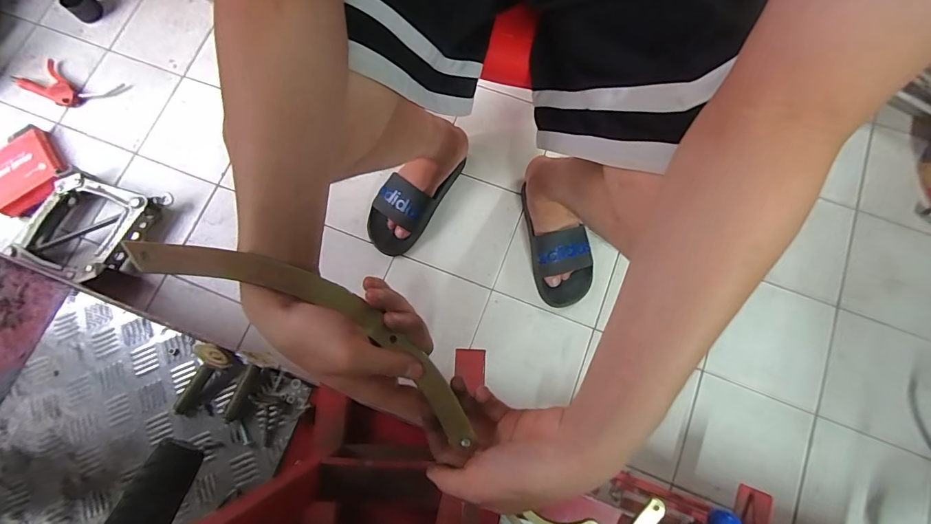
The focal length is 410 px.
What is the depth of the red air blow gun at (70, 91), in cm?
88.3
